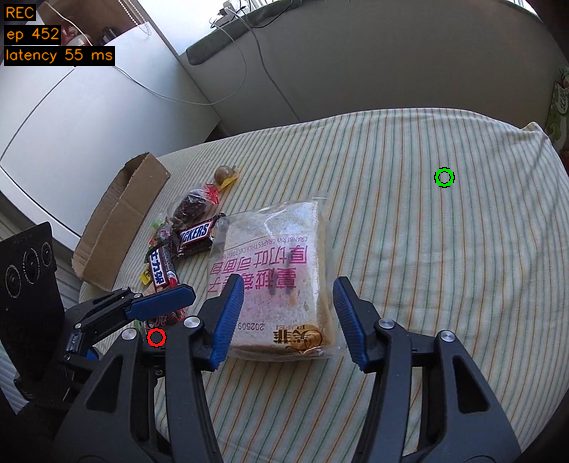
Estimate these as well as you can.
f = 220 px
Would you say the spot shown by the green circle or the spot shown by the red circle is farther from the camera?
the spot shown by the green circle
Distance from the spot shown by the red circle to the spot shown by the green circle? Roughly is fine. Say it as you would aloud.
twenty-one centimetres
